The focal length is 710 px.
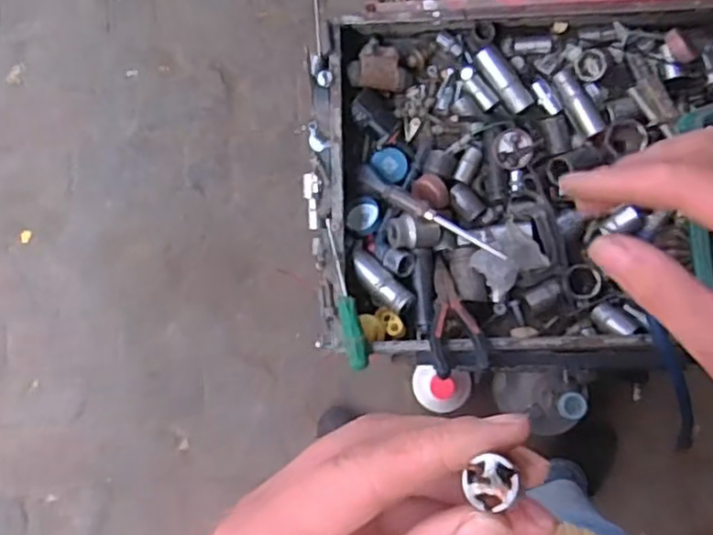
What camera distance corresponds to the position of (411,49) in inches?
29.72

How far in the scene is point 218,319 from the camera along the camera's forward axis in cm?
142.1

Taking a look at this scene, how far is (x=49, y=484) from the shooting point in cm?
140.6

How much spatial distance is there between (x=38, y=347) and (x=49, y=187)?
0.332 metres

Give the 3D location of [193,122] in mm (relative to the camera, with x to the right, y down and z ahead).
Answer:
(-337, -301, 1480)

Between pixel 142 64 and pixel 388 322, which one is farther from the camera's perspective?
pixel 142 64

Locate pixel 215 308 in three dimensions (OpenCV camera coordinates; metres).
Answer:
(-0.280, 0.081, 1.423)

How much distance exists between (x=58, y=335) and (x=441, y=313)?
103.3 cm

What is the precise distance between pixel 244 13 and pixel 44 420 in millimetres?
915

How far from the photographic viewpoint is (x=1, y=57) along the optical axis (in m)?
1.508

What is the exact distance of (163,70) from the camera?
1474 millimetres

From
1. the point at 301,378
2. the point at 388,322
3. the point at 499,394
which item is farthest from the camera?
the point at 301,378

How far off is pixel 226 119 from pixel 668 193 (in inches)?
50.53

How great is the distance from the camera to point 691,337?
0.265 m

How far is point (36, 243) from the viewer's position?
1.477 meters

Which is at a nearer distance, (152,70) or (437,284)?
(437,284)

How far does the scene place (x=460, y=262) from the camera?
723 millimetres

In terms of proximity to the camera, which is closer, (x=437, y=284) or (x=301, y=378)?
(x=437, y=284)

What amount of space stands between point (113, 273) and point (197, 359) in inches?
9.63

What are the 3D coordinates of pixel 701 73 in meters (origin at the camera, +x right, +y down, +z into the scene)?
(0.346, -0.194, 0.718)

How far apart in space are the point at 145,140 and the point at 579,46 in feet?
3.357

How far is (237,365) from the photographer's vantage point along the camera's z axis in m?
1.411

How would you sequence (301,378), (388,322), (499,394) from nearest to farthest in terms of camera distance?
(388,322) < (499,394) < (301,378)
